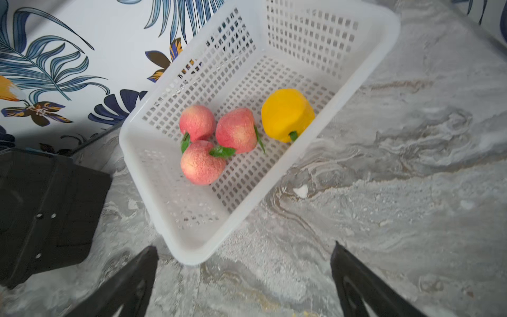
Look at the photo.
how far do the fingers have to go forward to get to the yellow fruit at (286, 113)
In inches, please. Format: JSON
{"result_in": 6.9}
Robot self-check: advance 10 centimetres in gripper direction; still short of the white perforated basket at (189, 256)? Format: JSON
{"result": false}
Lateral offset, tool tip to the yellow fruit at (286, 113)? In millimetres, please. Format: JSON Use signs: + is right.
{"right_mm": 53}
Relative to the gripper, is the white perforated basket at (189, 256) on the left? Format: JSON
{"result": true}
